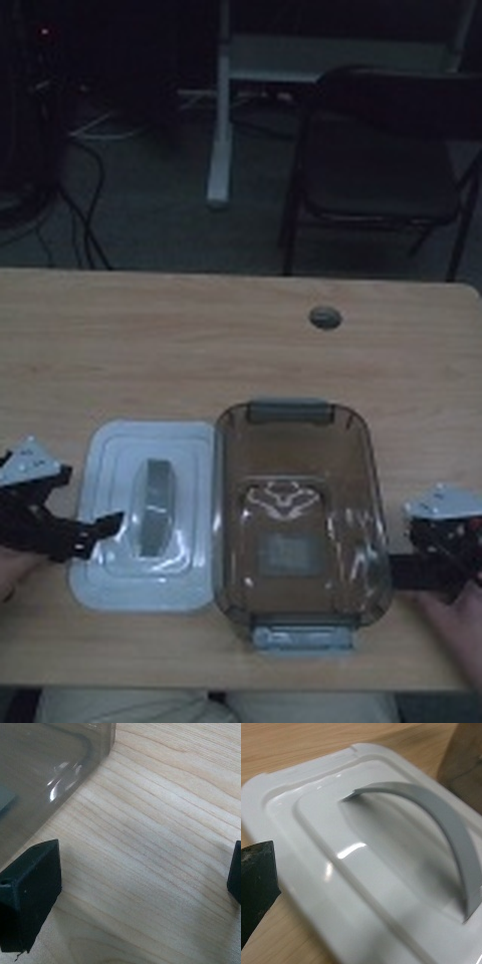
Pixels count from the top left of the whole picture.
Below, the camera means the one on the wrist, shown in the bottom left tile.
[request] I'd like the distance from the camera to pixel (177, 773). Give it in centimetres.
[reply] 13 cm
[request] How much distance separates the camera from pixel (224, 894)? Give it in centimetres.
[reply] 10 cm
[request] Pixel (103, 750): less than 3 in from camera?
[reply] no
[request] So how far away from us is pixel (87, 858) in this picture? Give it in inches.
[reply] 4 in
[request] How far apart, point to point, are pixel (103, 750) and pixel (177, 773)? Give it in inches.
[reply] 2 in
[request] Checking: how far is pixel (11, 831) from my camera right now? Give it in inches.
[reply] 5 in
